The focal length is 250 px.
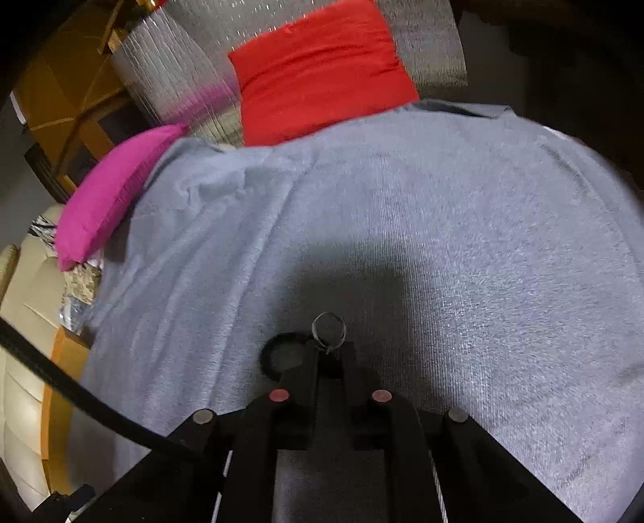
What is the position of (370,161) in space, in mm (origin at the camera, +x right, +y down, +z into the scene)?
(47, -128, 237)

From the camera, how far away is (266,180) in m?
0.29

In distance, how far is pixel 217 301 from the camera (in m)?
0.20

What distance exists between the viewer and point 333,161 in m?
0.26

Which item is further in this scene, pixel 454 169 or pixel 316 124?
pixel 316 124

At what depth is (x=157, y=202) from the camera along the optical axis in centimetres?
34.6

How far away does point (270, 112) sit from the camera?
42.9 centimetres

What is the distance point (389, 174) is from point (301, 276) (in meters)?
0.13

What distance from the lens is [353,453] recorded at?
98 millimetres

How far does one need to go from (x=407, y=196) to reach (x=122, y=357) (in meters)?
0.35

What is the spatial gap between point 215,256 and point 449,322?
0.719ft

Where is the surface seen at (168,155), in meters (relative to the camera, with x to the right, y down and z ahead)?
(-0.324, -0.262, 0.383)

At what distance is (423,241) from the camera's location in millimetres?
156

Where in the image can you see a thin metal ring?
(329, 330)

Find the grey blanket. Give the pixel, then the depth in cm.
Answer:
[443,241], 15.0 cm

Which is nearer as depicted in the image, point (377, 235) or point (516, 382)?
point (516, 382)

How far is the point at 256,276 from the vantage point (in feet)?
0.64

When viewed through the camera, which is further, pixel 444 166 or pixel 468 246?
pixel 444 166

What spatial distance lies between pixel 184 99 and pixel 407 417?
36.96 inches
